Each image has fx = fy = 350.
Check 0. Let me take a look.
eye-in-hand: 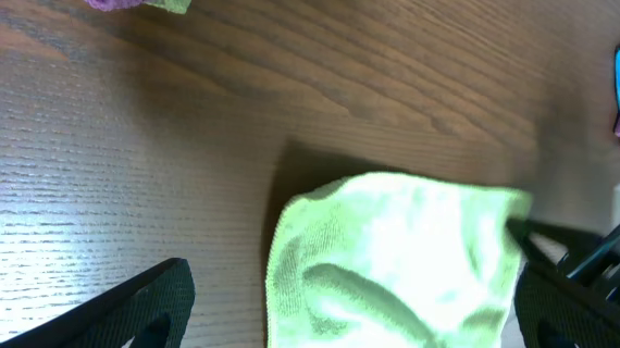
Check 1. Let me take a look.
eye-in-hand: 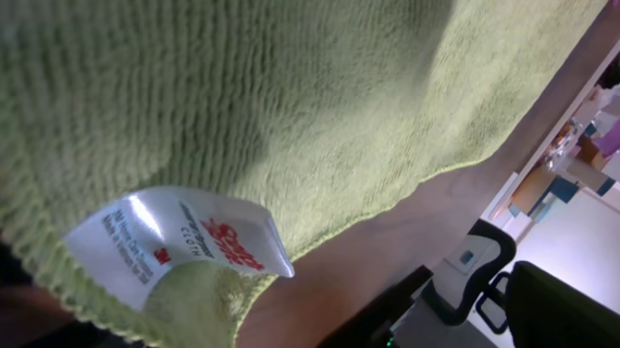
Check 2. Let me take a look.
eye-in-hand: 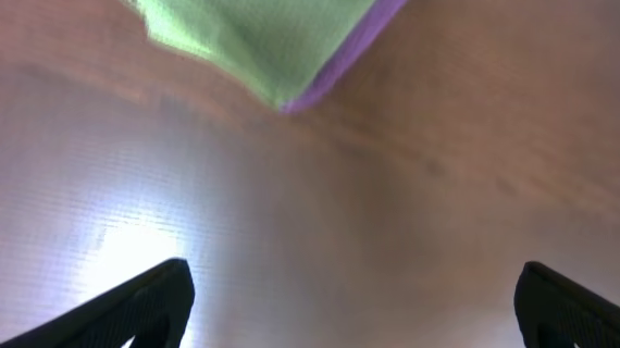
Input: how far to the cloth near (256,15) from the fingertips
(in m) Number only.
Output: 0.163
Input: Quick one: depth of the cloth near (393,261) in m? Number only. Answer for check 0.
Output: 0.291
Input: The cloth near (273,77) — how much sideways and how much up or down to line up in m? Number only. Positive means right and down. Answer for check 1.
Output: -0.015, -0.054
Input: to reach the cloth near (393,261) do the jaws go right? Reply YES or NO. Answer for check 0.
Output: YES
